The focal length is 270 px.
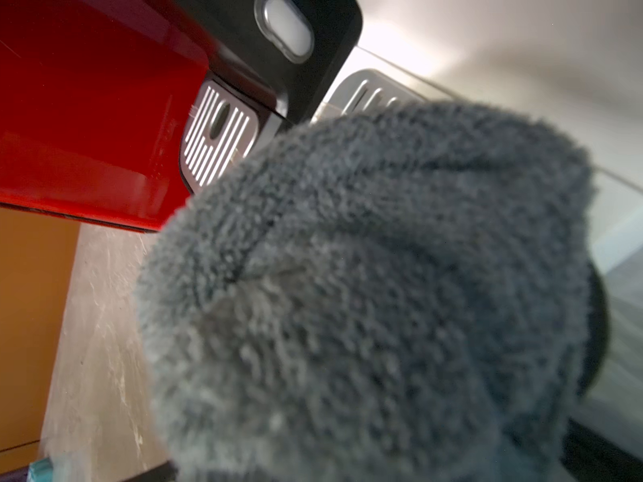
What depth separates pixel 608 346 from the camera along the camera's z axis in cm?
7.9

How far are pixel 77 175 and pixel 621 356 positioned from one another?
0.292 m

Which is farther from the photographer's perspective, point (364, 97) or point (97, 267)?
point (97, 267)

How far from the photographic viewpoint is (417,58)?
0.123 m

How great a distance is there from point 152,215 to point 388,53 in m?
0.208

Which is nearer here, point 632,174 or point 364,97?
point 632,174

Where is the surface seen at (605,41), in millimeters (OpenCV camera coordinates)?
(90, -59, 87)

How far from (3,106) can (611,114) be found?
29.9cm

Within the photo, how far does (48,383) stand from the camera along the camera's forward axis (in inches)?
19.56

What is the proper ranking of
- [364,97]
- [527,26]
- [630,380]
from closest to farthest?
[630,380] → [527,26] → [364,97]

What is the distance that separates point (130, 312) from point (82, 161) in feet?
0.575

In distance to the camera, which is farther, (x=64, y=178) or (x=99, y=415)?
(x=99, y=415)

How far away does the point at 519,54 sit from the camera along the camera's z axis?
0.101 m

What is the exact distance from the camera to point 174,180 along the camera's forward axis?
232 mm

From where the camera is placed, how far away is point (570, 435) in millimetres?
73

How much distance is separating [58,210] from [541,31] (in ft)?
0.924

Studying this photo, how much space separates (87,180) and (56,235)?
1.538 feet

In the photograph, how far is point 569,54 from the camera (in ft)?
0.302

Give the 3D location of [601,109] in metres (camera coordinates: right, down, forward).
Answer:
(0.087, -0.038, 0.085)

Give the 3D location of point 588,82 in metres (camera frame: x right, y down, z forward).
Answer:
(0.086, -0.047, 0.088)

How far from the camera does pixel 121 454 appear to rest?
0.849 feet

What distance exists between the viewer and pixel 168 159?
0.227 m

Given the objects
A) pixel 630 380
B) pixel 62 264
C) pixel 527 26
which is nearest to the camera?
pixel 630 380
